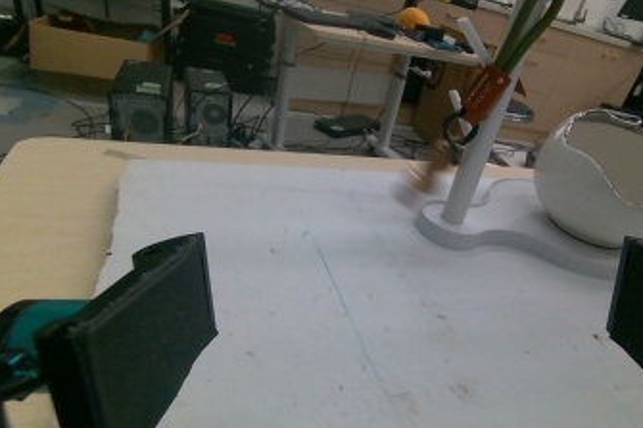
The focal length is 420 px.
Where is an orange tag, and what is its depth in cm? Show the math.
Location: (492, 83)
Endpoints: (470, 87), (496, 103)
Span in pixels = sqrt((496 - 470)^2 + (103 - 87)^2) = 31 px
Physical span ≈ 2.2 cm
Depth = focal length * physical span / span in pixels = 420 * 2.2 / 31 = 29.8 cm
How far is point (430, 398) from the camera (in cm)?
21.4
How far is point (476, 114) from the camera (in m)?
0.295
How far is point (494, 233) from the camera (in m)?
0.360
